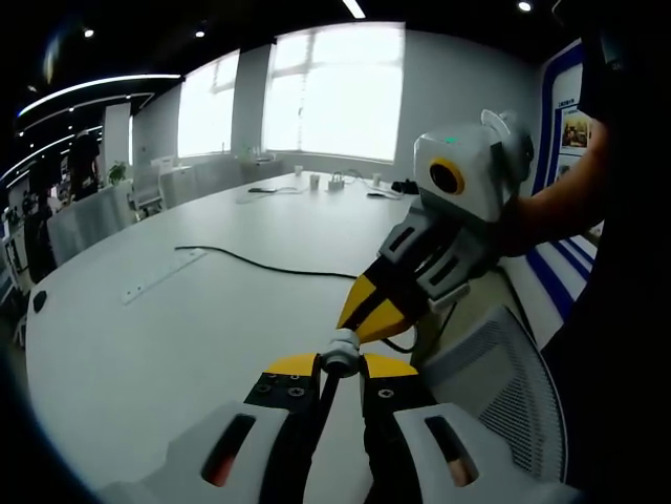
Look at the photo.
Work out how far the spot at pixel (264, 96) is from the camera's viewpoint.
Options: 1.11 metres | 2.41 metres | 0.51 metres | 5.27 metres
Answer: 2.41 metres
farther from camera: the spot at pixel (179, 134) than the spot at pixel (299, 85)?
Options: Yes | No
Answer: Yes
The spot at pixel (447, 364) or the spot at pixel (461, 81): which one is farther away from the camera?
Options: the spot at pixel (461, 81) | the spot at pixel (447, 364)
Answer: the spot at pixel (461, 81)
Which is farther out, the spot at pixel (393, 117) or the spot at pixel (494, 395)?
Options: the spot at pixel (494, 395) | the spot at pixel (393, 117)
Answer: the spot at pixel (393, 117)
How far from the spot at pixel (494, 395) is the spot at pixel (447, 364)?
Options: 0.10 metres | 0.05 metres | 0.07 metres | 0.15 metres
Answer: 0.10 metres
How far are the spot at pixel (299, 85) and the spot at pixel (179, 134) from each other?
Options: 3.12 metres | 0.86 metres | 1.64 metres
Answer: 3.12 metres
